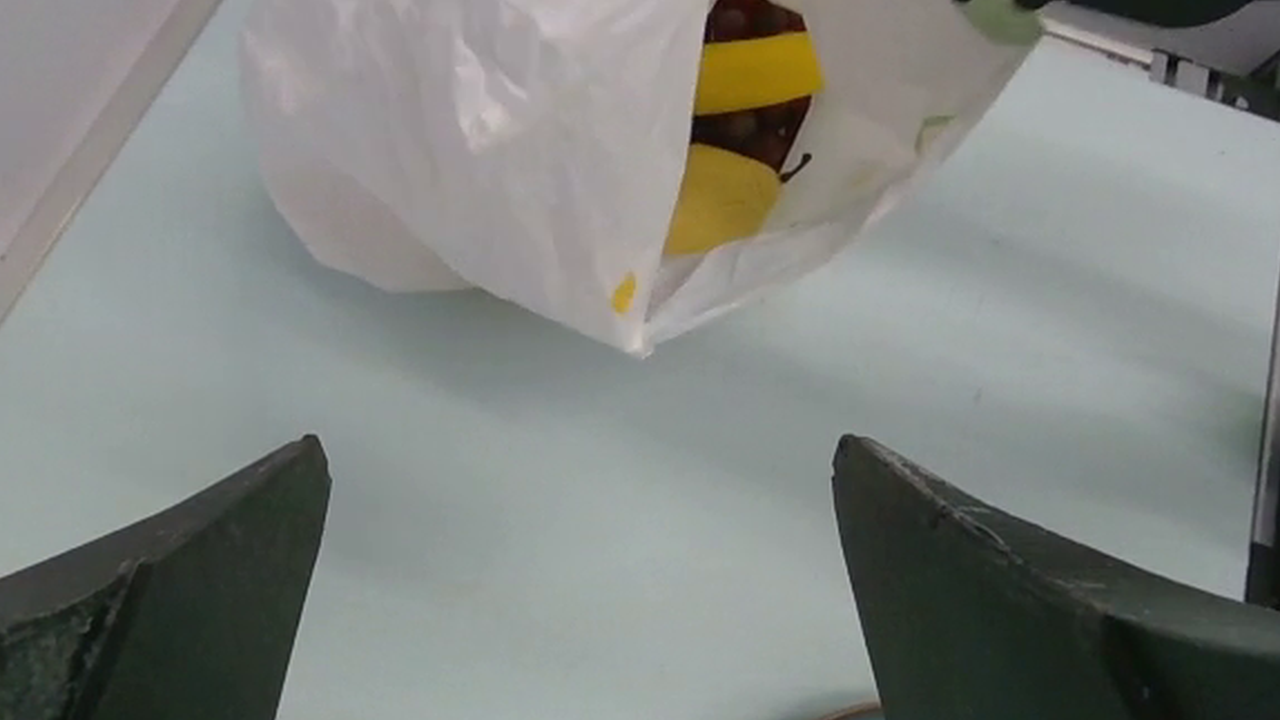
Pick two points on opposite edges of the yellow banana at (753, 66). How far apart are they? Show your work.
Physical size: about 3.8 cm
Opposite edges: (750, 40), (759, 108)
Apparent size = sqrt((759 - 750)^2 + (108 - 40)^2) = 69 px
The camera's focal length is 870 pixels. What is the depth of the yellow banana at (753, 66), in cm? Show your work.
Depth = focal length * physical size / apparent size = 870 * 3.8 / 69 = 47.9 cm
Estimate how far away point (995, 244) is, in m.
0.53
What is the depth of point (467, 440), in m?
0.48
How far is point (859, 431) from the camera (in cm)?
48.7
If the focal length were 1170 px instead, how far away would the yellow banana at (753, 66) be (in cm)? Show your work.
Depth = focal length * physical size / apparent size = 1170 * 3.8 / 69 = 64.4 cm
